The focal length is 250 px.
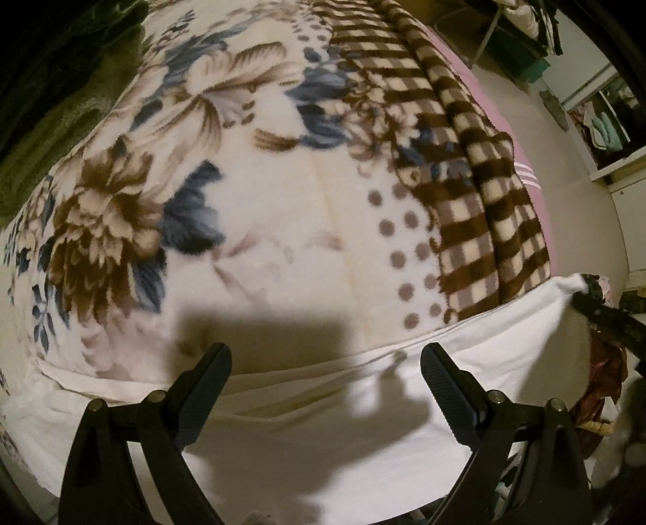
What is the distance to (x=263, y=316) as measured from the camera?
0.205m

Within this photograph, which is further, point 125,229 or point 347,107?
point 347,107

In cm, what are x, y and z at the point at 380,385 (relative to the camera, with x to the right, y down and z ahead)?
(5.2, 10.4, 20.9)

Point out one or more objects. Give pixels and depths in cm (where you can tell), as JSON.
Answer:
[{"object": "dark green cloth", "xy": [61, 101]}, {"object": "white pants", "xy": [323, 424], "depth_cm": 19.7}, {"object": "brown checked blanket", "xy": [464, 162], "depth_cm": 24.3}, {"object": "floral blanket", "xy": [202, 182], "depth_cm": 20.6}]

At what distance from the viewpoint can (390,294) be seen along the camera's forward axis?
22.1cm

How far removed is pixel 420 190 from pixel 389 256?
0.081 m

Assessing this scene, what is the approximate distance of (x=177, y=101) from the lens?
204 millimetres

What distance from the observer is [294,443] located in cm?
19.1

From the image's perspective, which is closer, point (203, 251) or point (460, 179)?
point (203, 251)

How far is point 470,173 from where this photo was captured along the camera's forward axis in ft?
0.796

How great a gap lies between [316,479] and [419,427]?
119 mm

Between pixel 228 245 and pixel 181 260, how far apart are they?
1.93 inches

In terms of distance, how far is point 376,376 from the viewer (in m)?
0.209

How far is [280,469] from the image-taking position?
0.602 feet

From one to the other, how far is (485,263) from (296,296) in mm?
211

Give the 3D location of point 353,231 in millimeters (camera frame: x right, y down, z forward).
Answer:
(26, -38, 222)

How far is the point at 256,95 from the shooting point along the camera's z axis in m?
0.218
